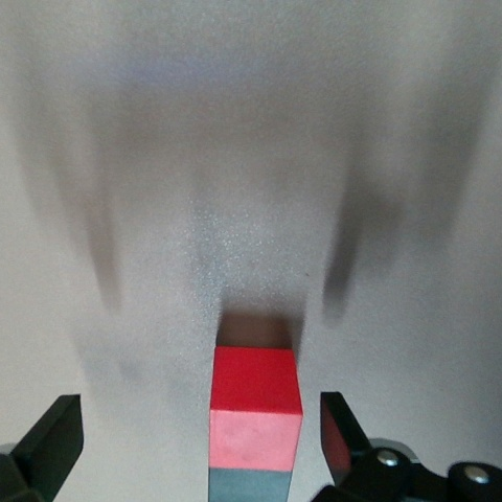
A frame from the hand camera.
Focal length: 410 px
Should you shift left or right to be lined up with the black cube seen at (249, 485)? right
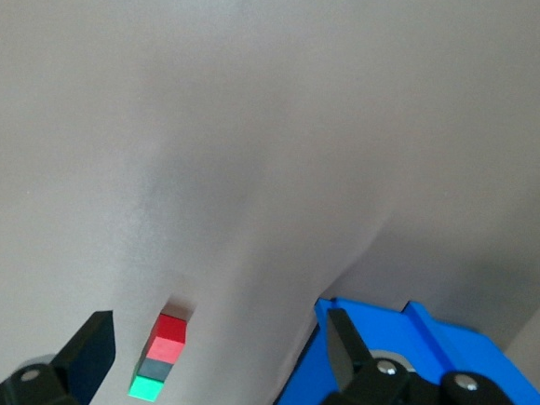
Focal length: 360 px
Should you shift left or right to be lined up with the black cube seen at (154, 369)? left
